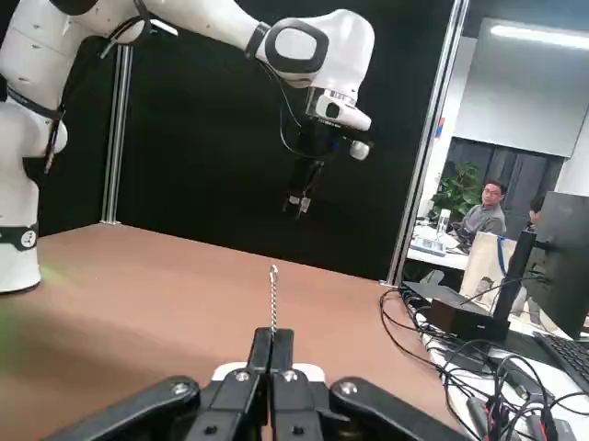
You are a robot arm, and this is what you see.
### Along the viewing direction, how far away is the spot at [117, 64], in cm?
134.4 cm

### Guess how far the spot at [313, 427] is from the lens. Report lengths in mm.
78 mm

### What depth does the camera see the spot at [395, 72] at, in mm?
1231 mm

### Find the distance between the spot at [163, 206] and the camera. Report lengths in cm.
145.2 cm

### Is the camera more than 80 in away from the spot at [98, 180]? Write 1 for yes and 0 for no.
0

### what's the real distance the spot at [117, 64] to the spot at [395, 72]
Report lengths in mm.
1033 mm

